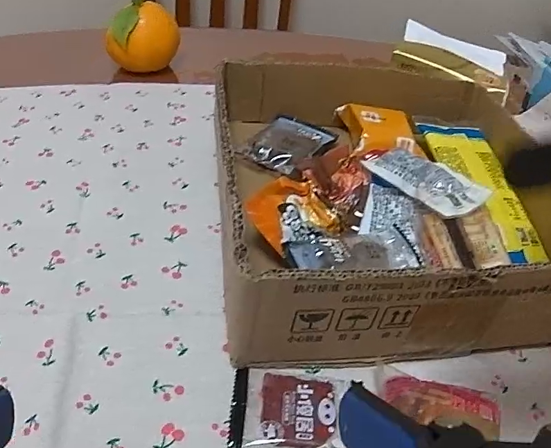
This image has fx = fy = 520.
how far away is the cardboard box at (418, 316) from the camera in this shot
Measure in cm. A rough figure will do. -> It's roughly 27 cm from the lens.
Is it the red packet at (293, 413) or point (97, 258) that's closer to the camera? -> The red packet at (293, 413) is closest.
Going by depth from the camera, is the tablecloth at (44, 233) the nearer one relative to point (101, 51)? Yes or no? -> Yes.
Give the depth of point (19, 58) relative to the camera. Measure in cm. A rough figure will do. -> Maybe 55 cm.
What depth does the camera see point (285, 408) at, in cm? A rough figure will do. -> The camera is 26 cm from point (285, 408).
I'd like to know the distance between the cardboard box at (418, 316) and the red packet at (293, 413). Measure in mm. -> My estimate is 84 mm.
